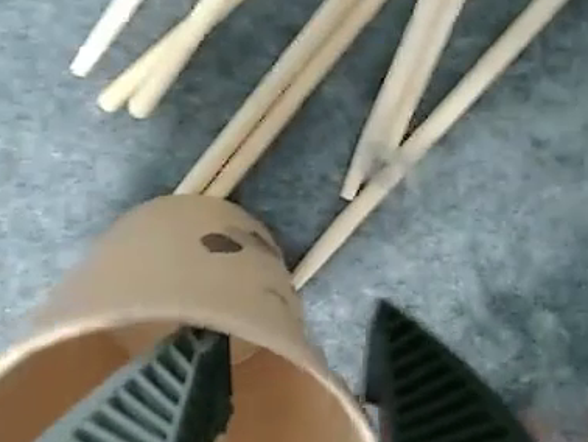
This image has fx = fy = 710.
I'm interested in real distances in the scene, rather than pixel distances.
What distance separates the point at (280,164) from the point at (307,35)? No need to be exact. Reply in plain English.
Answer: The point at (280,164) and the point at (307,35) are 3 cm apart.
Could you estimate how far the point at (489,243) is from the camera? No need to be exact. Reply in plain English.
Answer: The distance between the lens and the point at (489,243) is 18 cm.
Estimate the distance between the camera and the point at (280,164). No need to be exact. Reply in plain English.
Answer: The point at (280,164) appears at a camera distance of 17 cm.
